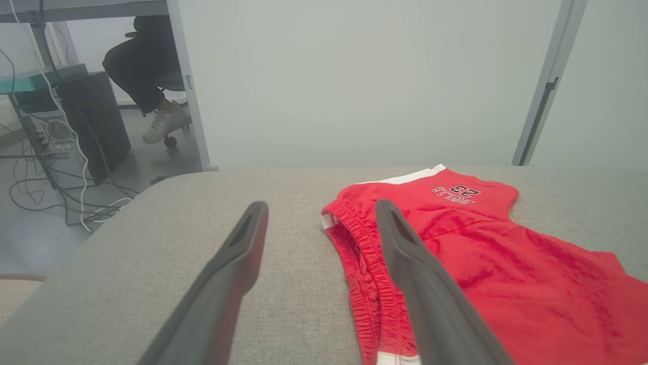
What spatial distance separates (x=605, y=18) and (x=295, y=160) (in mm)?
921

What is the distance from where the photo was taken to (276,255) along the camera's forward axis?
306 mm

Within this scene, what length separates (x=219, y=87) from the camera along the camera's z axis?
772 mm

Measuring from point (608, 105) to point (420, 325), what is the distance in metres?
1.11

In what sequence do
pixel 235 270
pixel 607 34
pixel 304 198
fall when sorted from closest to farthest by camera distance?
1. pixel 235 270
2. pixel 304 198
3. pixel 607 34

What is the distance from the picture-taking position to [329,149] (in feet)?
2.80

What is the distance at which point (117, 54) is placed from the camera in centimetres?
127.9

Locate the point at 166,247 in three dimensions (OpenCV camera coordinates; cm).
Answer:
(-19.5, 8.0, 33.2)

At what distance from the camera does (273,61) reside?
737mm

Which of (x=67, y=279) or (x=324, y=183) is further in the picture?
(x=324, y=183)

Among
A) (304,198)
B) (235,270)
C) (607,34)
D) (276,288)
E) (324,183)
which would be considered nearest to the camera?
(235,270)

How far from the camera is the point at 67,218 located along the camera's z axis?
1080 mm

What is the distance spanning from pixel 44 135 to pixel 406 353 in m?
1.62

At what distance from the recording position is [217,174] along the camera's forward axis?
21.00 inches

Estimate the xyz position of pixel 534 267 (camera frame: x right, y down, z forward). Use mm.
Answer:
(216, 88, 269)

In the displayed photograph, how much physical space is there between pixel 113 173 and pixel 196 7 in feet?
3.99

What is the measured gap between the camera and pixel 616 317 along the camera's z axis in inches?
8.56

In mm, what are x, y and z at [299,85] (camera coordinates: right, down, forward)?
(-68, -271, 765)

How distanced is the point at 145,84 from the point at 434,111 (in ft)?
4.95

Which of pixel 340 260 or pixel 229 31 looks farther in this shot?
pixel 229 31

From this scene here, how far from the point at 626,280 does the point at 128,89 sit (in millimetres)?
1835

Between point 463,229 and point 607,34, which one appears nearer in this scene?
point 463,229

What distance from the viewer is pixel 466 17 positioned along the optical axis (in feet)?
2.24
